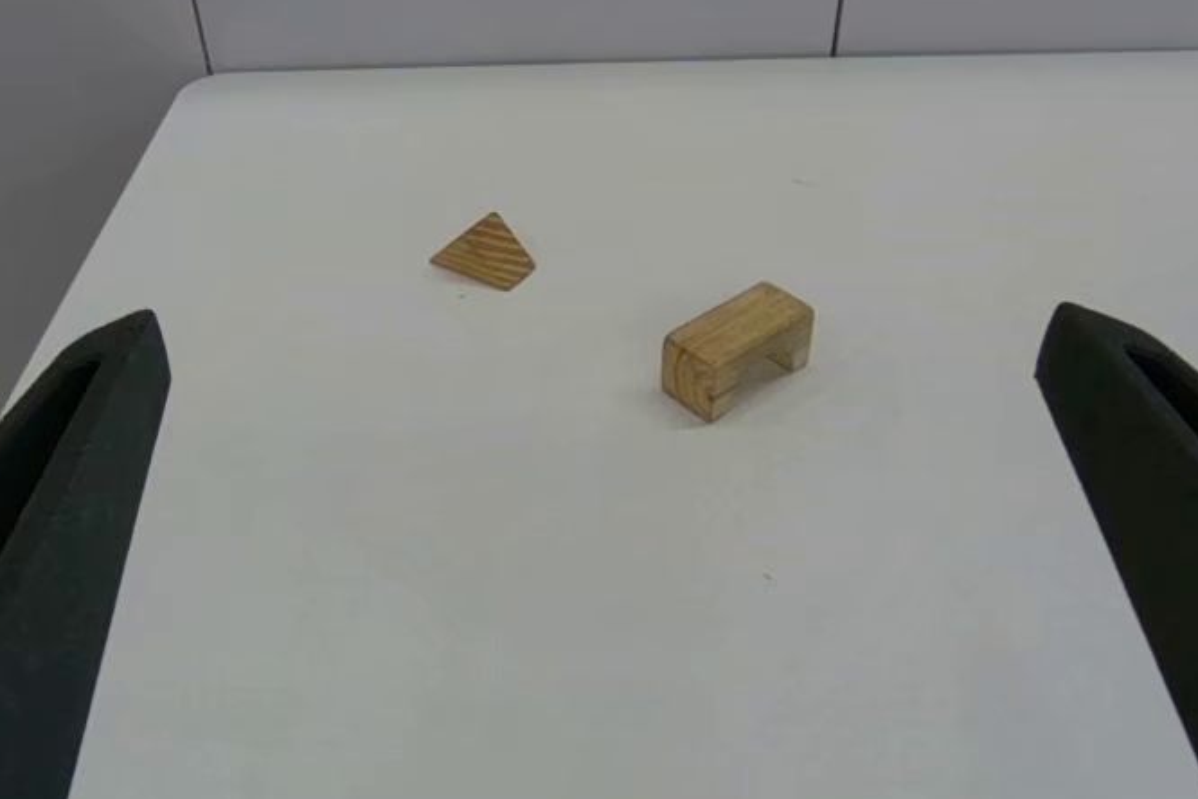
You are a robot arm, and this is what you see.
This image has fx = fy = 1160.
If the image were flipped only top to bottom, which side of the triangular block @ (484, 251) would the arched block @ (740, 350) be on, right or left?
right
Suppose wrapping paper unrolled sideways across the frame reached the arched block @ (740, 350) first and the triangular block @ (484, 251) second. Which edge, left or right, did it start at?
right
